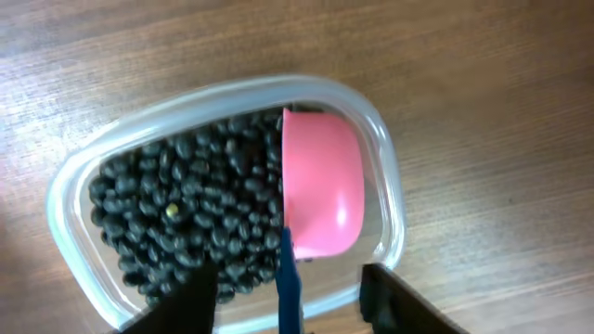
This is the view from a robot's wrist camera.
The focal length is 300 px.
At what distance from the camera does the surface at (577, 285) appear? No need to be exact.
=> approximately 26 centimeters
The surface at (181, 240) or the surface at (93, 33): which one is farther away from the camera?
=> the surface at (93, 33)
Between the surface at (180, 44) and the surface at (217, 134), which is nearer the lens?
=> the surface at (217, 134)
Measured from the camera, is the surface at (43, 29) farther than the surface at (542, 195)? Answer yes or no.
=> no
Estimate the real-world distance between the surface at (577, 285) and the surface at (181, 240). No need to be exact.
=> approximately 32 centimeters
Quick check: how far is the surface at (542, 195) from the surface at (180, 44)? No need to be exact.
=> approximately 28 centimeters
